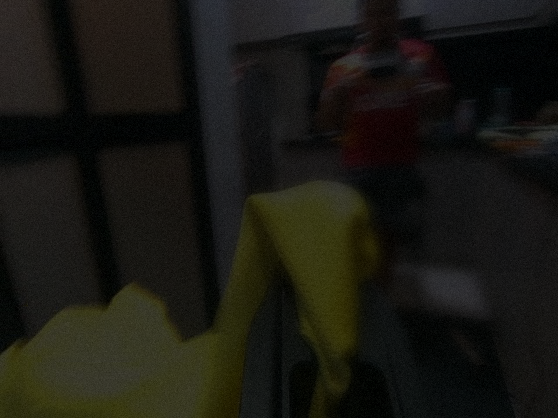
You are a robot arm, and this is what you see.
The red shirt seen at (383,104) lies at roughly 138.9 centimeters from the camera.
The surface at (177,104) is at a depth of 103.5 centimeters.
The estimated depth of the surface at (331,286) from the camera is 7.3 centimeters.
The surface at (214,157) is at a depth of 116.7 centimeters.
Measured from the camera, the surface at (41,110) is 78.8 centimeters away.
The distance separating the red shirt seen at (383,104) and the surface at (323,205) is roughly 142.2 centimeters.
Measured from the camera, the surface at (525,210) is 102.5 centimeters away.
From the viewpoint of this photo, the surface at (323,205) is 8.3 centimeters away.
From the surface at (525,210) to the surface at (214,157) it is 95.8 centimeters.
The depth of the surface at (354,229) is 8.0 centimeters.
